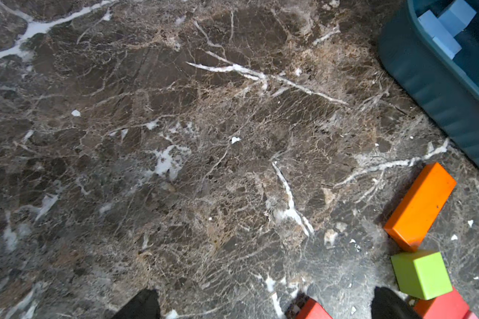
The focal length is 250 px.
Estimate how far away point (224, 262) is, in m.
0.207
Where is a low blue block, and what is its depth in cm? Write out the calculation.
Pixel: (457, 16)
Edges: (447, 7), (466, 26)
Size in pixels = √((466 − 447)² + (26 − 7)²) = 27 px
Actual size ≈ 3.1 cm
Distance from the camera = focal length × actual size ÷ size in pixels = 250 × 3.1 ÷ 27 = 28.7 cm
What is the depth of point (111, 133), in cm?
21.4
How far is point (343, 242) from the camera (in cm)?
23.2
